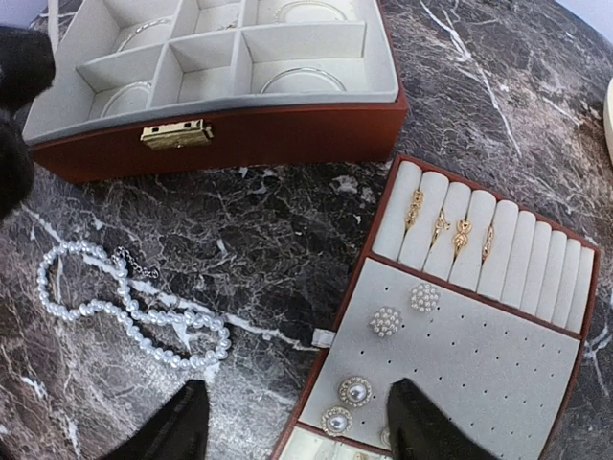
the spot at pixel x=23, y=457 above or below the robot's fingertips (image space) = below
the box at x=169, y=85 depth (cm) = 19.6
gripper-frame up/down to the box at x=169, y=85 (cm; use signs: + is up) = 9.1
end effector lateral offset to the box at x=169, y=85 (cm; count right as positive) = -8.8
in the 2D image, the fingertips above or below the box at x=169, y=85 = below
